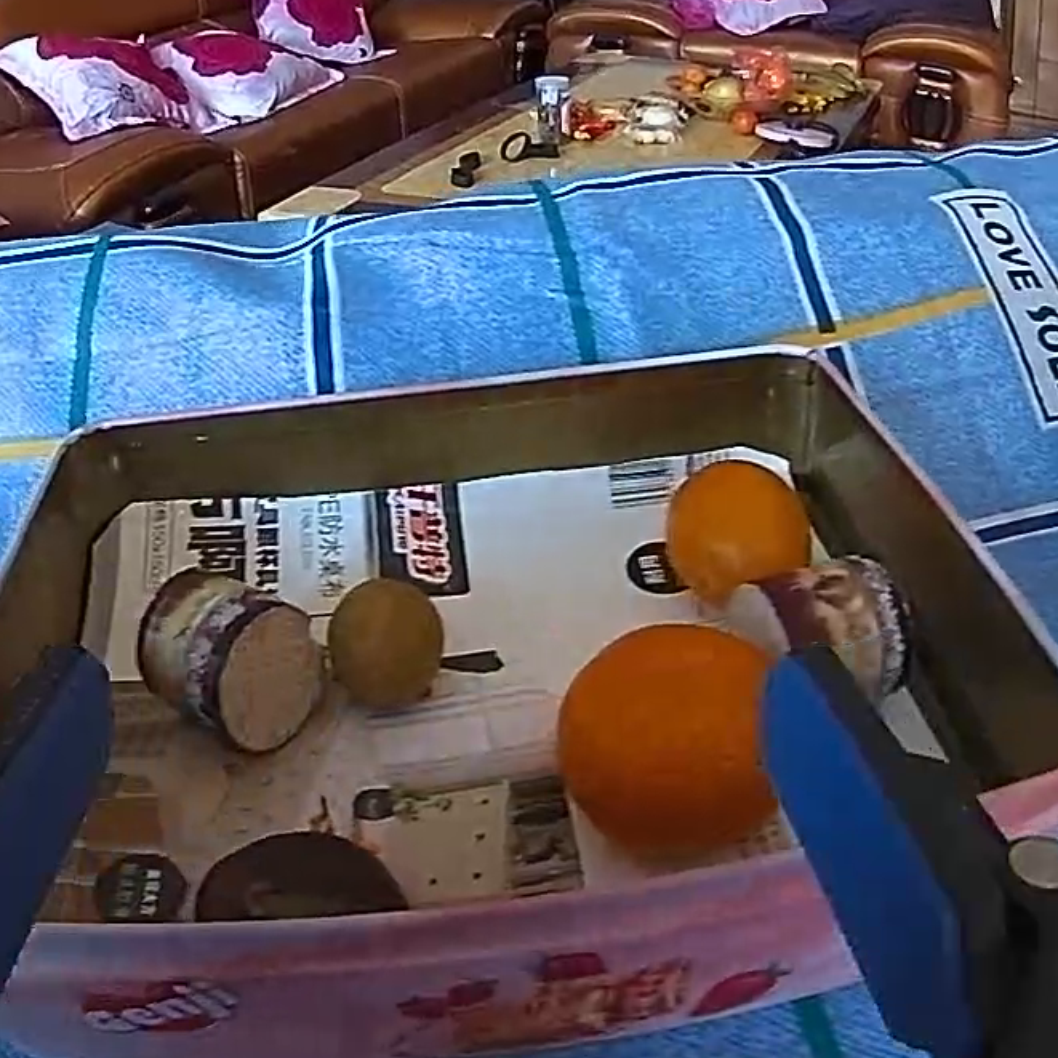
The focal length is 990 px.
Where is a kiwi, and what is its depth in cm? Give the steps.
Pixel: (388, 641)
Edges: (373, 578), (400, 710)
Span in the image = √((400 - 373)² + (710 - 578)²) = 135 px
Physical span ≈ 3.0 cm
Distance from the camera = focal length · physical span / span in the image = 990 · 3.0 / 135 = 22.0 cm
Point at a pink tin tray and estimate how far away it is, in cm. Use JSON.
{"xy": [548, 985], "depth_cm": 12.6}
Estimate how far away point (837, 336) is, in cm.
28.8
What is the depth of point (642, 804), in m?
0.157
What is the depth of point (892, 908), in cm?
7.2
